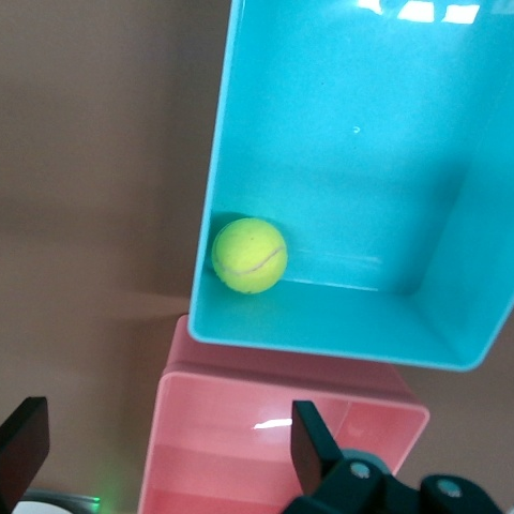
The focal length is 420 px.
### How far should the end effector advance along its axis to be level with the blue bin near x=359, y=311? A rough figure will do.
0.22 m

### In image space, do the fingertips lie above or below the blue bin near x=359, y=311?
below

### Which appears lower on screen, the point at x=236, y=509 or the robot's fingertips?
the point at x=236, y=509

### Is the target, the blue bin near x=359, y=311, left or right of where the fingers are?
right

